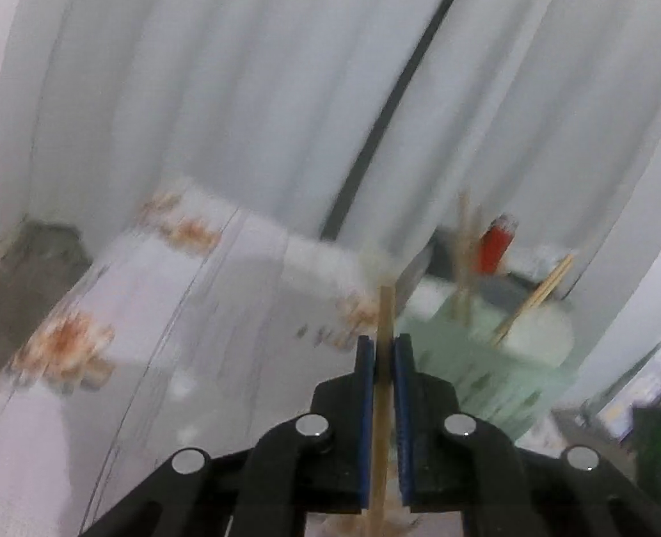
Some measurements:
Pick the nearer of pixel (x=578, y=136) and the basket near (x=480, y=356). The basket near (x=480, y=356).
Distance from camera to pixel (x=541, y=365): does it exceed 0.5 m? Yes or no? No.
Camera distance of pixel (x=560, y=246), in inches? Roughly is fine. Around 53 in.
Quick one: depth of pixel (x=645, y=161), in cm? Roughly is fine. Around 115 cm.
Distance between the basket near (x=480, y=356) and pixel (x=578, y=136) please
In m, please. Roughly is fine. Around 1.30 m.
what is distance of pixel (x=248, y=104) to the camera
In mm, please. Around 907 mm.
